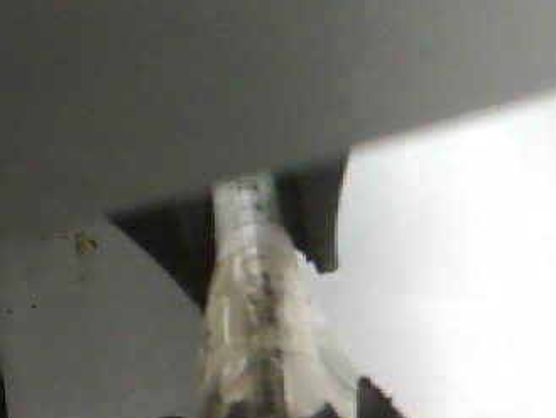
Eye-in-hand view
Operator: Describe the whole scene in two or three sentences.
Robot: A blurry close-up shows a wide, smooth grey surface covering the top of the view, with a pale, partly see-through piece that widens downward below it. Dark parts sit on either side of the pale piece. The background is bright white on the right and duller grey with a few small specks on the left.
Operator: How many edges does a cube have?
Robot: 12 edges
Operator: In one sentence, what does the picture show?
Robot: It shows a blurry close view of a pale, translucent-looking piece with dark parts beside it, beneath a large grey surface.
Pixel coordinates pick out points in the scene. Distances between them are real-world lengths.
Operator: Please compute the straight-line distance between point (x=27, y=5) and point (x=446, y=48).
Robot: about 54 mm
Operator: Measure point (x=122, y=173) to the point near (x=252, y=312), straight line.
Robot: about 30 mm
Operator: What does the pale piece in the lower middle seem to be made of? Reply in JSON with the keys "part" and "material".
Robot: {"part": "pale piece in the lower middle", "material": "possibly translucent plastic or tape"}
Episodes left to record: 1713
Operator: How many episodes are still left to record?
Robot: 1713 episodes
